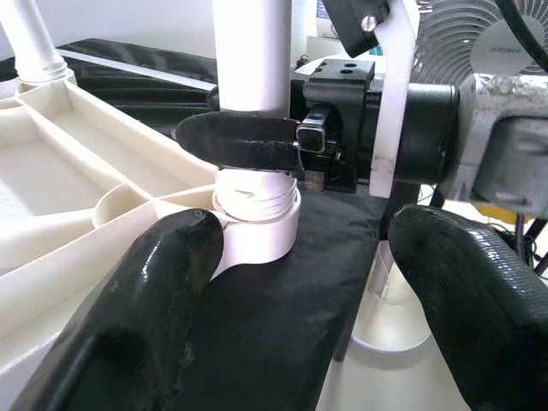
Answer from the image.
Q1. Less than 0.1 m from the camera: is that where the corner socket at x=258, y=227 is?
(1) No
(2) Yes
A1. 1

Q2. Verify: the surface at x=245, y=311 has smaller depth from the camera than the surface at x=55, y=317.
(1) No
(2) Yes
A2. 1

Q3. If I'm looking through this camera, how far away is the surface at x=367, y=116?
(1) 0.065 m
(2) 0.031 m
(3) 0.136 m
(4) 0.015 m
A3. 3

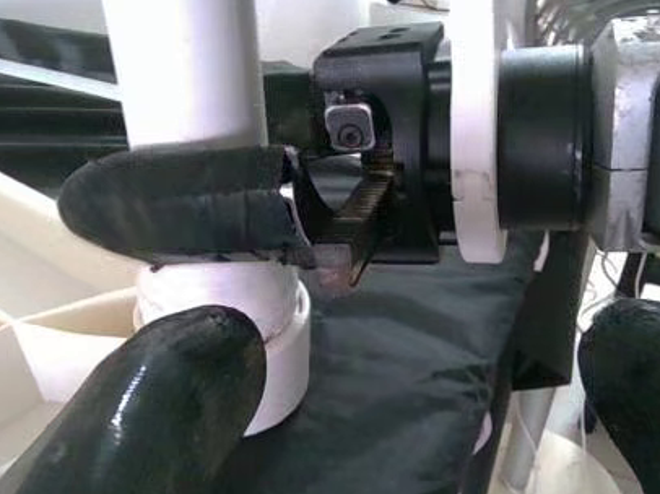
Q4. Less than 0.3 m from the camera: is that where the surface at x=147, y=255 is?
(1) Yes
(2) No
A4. 1

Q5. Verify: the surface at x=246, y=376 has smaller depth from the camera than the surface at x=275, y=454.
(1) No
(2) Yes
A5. 2

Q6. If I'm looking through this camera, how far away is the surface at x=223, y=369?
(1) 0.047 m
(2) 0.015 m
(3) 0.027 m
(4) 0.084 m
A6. 4

